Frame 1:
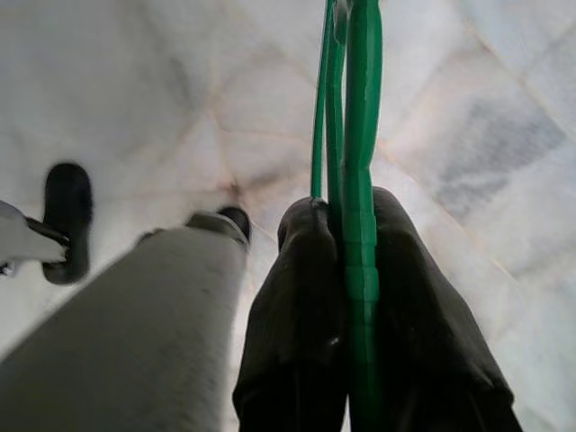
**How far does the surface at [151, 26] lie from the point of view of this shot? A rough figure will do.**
Close to 55 cm.

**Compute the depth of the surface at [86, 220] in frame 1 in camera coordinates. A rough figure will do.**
It's roughly 58 cm from the lens.

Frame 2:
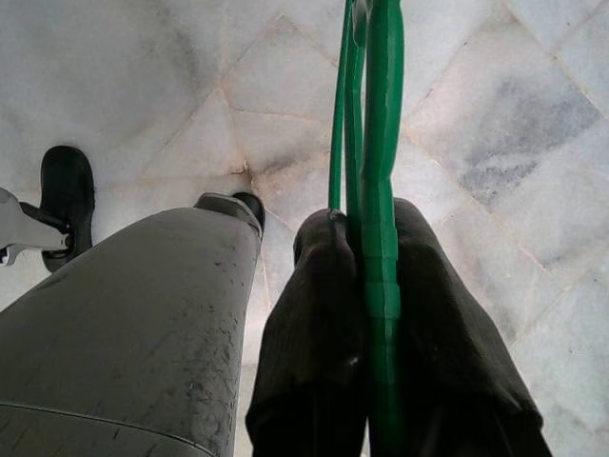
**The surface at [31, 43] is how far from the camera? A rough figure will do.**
Roughly 55 cm.

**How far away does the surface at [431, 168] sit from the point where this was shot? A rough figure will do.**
Roughly 61 cm from the viewpoint.

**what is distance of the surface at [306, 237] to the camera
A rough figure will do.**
7 cm from the camera.

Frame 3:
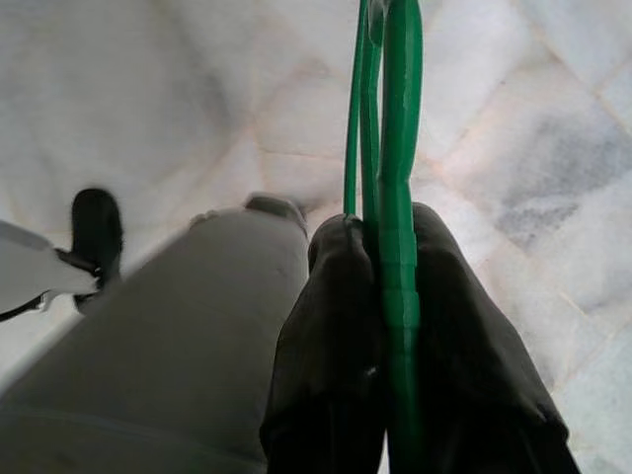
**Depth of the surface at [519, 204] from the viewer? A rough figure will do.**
Its depth is about 61 cm.

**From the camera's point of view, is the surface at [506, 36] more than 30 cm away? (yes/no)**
Yes

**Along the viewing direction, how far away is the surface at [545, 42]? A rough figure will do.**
Estimated at 58 cm.

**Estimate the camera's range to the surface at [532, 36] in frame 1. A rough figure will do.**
The depth is 60 cm.

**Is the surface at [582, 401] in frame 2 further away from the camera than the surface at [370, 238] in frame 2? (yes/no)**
Yes

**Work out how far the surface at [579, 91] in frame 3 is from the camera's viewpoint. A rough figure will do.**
About 60 cm from the camera.

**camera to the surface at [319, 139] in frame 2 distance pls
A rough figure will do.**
I'd say 59 cm.

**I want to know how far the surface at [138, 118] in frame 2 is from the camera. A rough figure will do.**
57 cm from the camera.

